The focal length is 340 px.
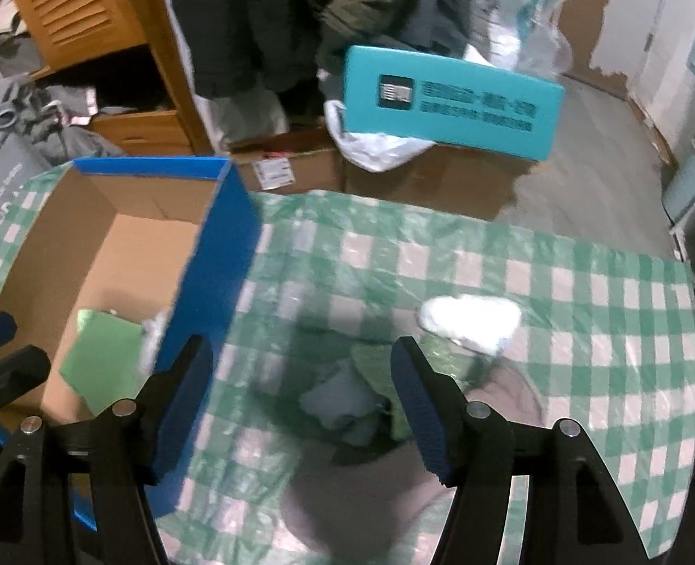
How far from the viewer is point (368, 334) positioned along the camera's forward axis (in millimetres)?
308

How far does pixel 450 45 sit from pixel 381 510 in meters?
0.548

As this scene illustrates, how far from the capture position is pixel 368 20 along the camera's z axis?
13.86 inches

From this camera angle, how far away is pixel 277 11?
1.282 feet

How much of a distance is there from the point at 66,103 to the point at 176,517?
42.21 inches

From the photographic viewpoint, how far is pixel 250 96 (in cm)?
68.0

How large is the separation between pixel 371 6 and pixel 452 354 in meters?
0.430

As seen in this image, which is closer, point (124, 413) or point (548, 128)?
point (124, 413)

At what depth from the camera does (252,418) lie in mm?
261

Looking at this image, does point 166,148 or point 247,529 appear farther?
point 166,148

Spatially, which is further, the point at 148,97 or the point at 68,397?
the point at 148,97

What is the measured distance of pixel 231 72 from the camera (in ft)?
1.518

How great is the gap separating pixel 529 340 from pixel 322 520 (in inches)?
9.98

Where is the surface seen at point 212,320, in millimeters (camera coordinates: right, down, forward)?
(-109, 32, 260)

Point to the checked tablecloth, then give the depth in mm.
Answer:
(588, 314), 312 mm

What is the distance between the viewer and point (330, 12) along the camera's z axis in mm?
362

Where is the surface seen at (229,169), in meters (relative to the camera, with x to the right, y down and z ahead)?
(-0.092, -0.089, 0.245)

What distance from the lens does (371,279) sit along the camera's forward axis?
328mm
